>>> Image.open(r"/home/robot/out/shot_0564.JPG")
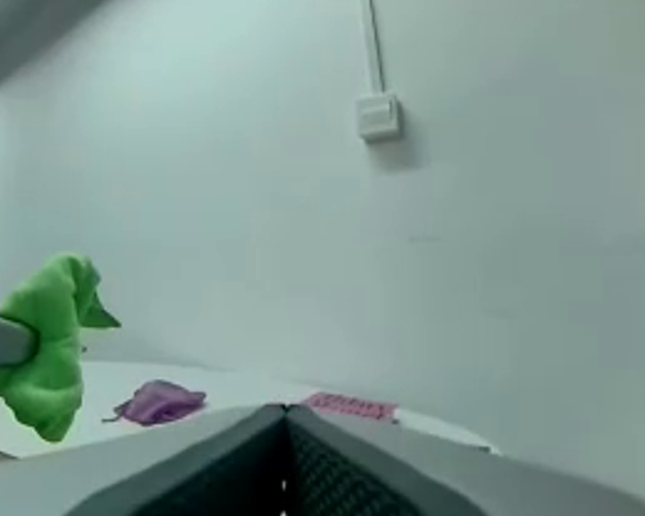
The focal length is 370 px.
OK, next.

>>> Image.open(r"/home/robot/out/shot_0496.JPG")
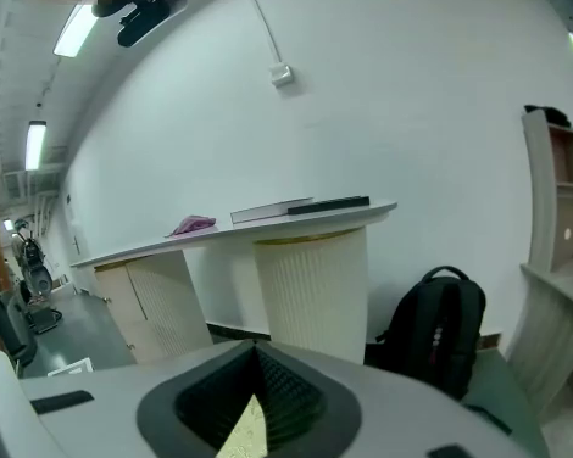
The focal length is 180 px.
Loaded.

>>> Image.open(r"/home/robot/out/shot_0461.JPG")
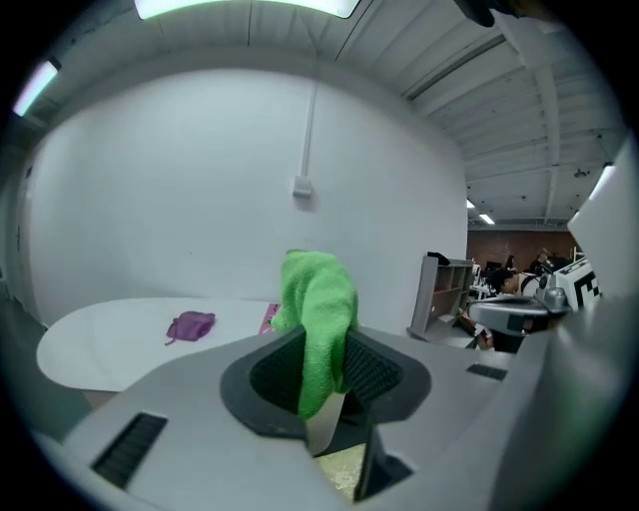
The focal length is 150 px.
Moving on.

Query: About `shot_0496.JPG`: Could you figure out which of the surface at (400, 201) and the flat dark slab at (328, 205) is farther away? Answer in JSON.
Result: {"estimate": "surface at (400, 201)"}
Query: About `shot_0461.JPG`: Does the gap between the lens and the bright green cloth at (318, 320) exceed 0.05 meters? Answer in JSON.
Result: {"estimate": true}
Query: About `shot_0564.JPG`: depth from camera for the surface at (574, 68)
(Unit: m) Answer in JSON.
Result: {"estimate_m": 0.613}
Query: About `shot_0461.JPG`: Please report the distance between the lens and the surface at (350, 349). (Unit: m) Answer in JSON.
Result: {"estimate_m": 0.091}
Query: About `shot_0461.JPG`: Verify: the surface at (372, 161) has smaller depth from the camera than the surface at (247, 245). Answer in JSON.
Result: {"estimate": false}
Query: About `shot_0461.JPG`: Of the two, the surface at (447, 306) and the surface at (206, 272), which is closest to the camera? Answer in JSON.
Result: {"estimate": "surface at (206, 272)"}
